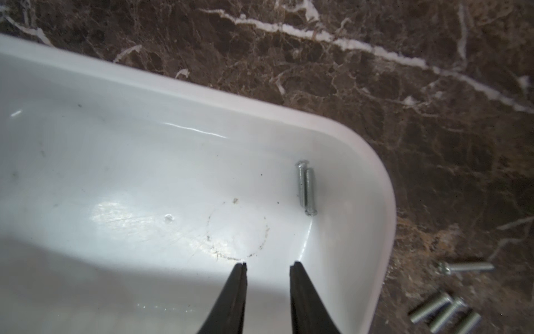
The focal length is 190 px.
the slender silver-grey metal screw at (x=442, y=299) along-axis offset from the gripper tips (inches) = 0.9
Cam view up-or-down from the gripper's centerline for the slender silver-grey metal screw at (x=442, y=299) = down
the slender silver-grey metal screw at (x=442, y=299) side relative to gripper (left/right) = right
